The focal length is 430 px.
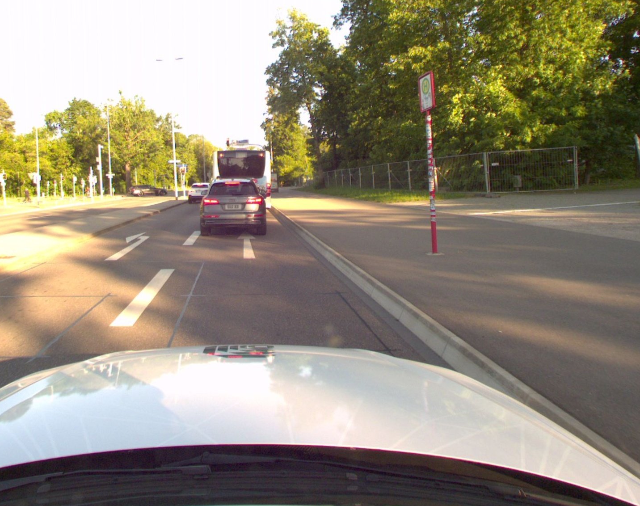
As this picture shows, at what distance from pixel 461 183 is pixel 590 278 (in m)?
18.4

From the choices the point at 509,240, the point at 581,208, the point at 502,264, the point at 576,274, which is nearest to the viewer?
the point at 576,274

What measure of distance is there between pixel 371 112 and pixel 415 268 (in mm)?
30332

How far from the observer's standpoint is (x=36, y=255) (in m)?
8.21

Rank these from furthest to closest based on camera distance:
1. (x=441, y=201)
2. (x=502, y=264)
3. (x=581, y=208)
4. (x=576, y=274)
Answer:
(x=441, y=201), (x=581, y=208), (x=502, y=264), (x=576, y=274)

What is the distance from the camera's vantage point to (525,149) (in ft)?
69.7

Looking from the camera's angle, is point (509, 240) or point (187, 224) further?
point (187, 224)

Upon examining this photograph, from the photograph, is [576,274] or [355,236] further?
[355,236]

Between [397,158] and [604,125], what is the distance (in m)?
11.6

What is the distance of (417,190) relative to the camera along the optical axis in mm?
26241

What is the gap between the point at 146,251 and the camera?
9133 mm

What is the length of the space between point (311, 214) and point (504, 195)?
9.65 m

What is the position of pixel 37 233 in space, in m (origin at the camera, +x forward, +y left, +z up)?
(11.22, 8.10, 0.45)

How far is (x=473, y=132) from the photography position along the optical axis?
2413cm

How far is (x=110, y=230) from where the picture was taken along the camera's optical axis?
13.1 meters

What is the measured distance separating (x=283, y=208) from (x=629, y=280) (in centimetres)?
1563

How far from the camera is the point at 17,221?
1691cm

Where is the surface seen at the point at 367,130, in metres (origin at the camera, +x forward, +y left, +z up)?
(41.73, -4.29, 11.52)

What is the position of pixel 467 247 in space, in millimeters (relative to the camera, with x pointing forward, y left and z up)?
(8385, -2488, 159)

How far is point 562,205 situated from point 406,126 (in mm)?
12530

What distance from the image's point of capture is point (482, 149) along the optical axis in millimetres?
22959

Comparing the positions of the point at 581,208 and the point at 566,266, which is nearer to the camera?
the point at 566,266

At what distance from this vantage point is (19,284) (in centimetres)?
594
